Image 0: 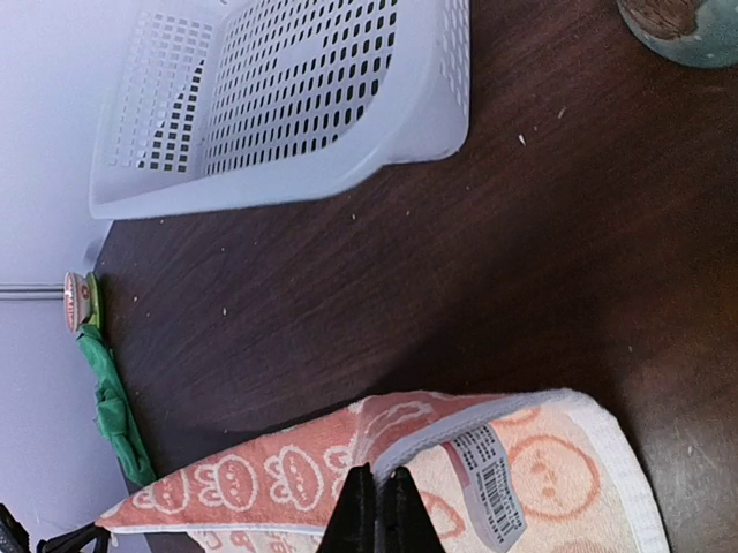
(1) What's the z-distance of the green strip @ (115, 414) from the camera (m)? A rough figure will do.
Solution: 0.48
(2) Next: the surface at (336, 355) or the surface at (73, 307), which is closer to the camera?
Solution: surface at (336, 355)
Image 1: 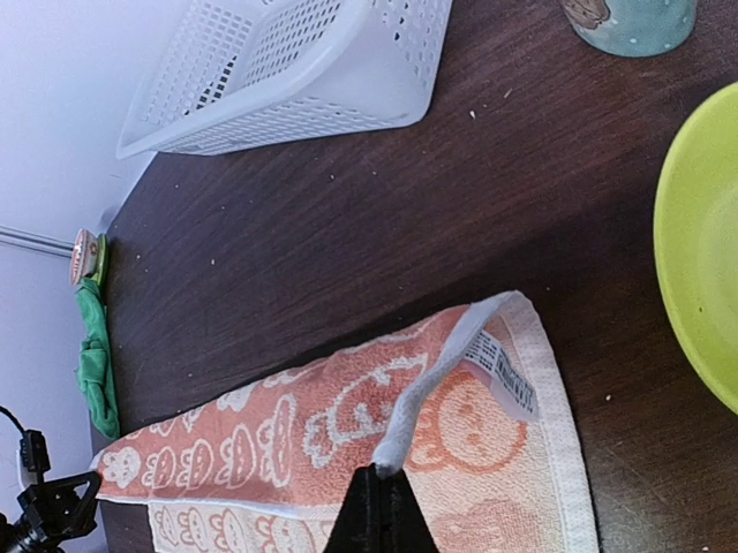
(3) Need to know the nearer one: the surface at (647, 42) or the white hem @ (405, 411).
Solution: white hem @ (405, 411)
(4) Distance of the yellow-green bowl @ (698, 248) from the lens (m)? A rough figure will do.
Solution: 0.11
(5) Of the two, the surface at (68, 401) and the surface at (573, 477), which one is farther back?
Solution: surface at (68, 401)
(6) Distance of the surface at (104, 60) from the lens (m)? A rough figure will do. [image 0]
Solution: 0.33
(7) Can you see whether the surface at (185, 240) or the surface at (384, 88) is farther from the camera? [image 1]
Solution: surface at (185, 240)
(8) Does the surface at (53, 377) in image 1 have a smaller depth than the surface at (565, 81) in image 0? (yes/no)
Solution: No
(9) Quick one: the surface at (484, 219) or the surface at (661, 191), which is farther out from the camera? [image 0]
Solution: surface at (484, 219)
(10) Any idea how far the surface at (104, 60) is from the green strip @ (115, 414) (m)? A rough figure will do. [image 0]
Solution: 0.49
